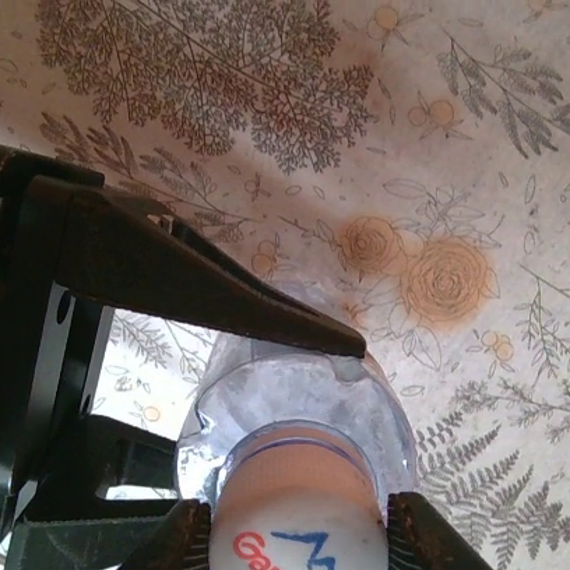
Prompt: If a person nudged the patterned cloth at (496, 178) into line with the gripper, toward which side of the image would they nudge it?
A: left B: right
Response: A

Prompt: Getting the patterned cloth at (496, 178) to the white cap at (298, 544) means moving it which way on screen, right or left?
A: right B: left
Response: B

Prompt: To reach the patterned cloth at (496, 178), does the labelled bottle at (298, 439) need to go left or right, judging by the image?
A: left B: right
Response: B

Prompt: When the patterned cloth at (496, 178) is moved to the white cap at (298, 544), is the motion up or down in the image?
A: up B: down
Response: B

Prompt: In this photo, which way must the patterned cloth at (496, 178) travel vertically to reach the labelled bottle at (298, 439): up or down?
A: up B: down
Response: B

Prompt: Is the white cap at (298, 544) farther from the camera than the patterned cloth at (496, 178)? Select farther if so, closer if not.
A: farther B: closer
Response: B

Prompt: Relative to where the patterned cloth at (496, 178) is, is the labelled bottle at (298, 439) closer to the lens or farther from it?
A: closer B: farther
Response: A

